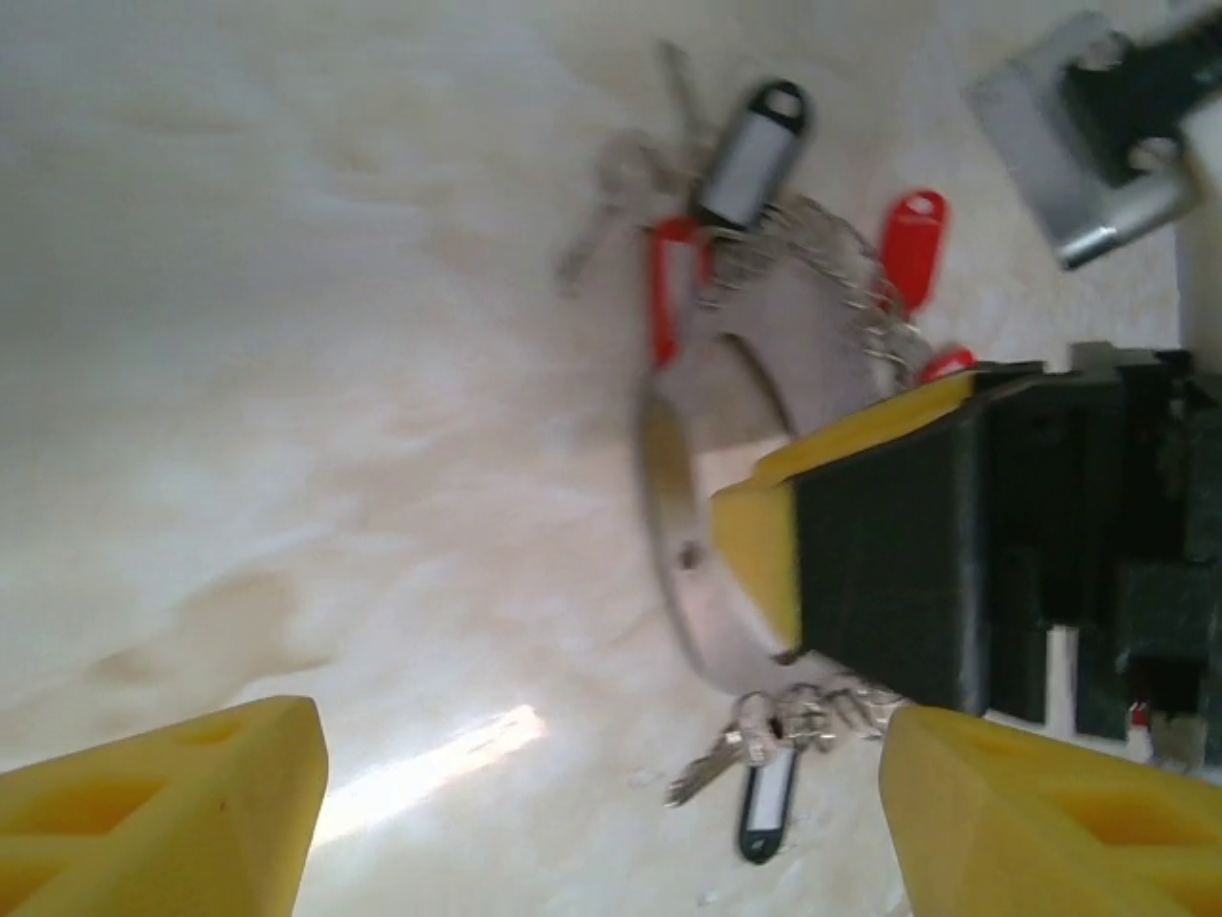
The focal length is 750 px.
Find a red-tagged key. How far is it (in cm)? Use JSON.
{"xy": [919, 218], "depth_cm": 27.8}
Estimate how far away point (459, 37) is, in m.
0.180
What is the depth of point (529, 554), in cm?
19.8
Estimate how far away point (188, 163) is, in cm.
14.7
